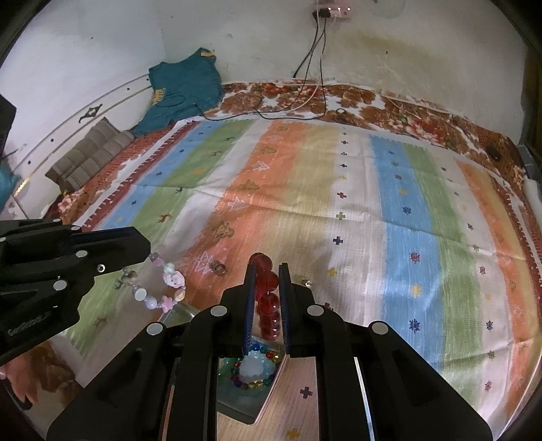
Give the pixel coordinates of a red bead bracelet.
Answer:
(268, 302)

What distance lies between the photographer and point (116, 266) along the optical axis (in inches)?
3.50

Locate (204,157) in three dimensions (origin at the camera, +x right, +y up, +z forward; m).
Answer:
(-0.176, 0.171, 0.520)

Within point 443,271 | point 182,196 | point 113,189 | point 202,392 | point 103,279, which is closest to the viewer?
point 202,392

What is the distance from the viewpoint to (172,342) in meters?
0.063

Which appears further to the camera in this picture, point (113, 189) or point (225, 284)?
point (113, 189)

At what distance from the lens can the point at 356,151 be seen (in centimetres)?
49.9

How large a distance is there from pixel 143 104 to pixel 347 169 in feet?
3.524

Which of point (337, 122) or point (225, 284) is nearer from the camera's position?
point (225, 284)

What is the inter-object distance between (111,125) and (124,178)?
45.2cm

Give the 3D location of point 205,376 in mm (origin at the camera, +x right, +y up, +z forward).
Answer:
(-19, -45, 47)

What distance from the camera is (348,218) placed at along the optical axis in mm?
346

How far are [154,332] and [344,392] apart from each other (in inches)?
2.62

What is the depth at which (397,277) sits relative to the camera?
0.265m

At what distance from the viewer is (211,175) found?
1.511ft

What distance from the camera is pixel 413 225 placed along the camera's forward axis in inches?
12.78

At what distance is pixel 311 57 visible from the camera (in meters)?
0.723

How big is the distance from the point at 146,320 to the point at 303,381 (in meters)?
0.224
